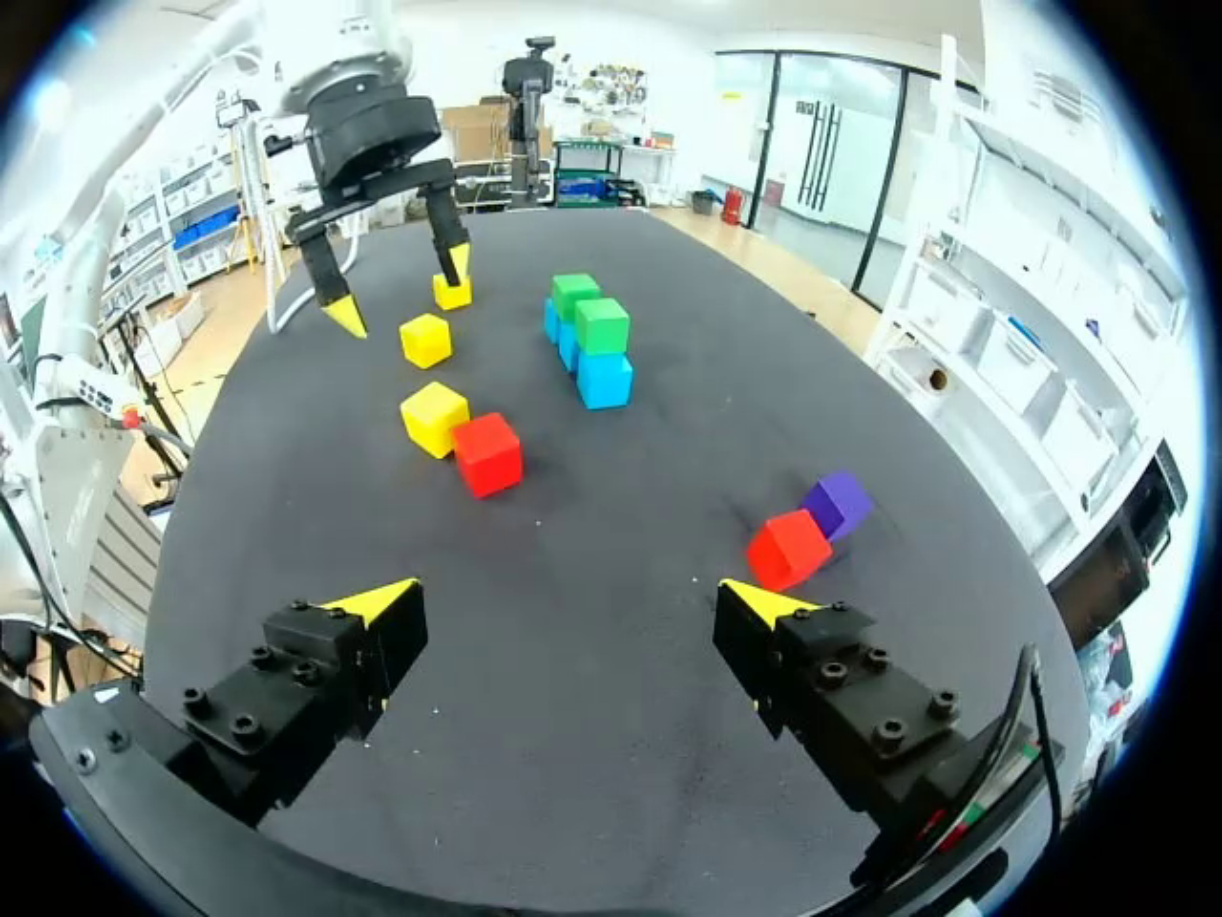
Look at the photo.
> The yellow cube at (426,335) to the red cube at (485,444), how far? Measure in cm. A rough figure will do. Tell me briefly.
It's about 13 cm.
> the green cube at (604,323) how wide
Measure in cm. A rough figure will do. Tell me briefly.
About 3 cm across.
> Does a 1.4 cm opening suffice to grasp the red cube at (485,444) across its width?
no
